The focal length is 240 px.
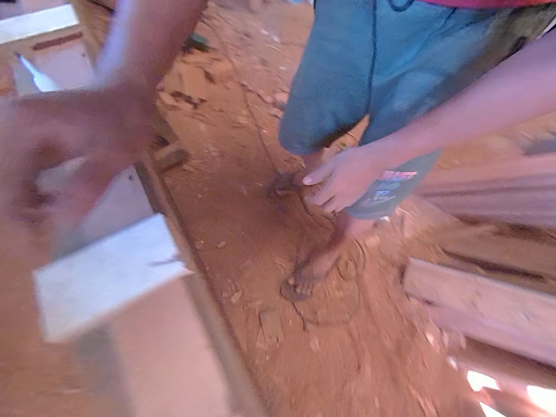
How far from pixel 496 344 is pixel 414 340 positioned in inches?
11.47

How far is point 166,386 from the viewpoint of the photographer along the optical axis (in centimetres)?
20.0

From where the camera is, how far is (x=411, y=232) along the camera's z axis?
1117 mm

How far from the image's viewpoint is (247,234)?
106.5cm

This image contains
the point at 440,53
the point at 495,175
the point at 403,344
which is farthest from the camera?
the point at 495,175

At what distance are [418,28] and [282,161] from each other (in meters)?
0.842

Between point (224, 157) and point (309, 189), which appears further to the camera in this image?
point (224, 157)

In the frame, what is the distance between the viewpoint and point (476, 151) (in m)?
1.111

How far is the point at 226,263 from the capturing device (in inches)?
39.47

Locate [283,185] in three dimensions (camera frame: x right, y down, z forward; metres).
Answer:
(0.029, -0.114, 1.150)

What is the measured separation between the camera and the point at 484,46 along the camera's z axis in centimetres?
32.7

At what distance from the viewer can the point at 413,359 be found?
821mm

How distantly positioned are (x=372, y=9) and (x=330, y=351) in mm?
986

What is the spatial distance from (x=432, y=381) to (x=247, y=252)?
0.793 m

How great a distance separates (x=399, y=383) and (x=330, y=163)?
0.859 meters

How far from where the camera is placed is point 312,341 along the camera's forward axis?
881mm

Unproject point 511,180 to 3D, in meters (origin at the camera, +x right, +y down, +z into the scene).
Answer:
(1.011, -0.122, 1.022)

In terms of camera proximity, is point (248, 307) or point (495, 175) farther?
point (495, 175)

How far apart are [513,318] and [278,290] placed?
2.382 ft

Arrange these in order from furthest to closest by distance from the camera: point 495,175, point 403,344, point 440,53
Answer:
point 495,175 > point 403,344 > point 440,53

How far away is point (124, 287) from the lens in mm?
212

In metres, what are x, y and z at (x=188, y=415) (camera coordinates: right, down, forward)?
(-0.071, 0.165, 0.188)
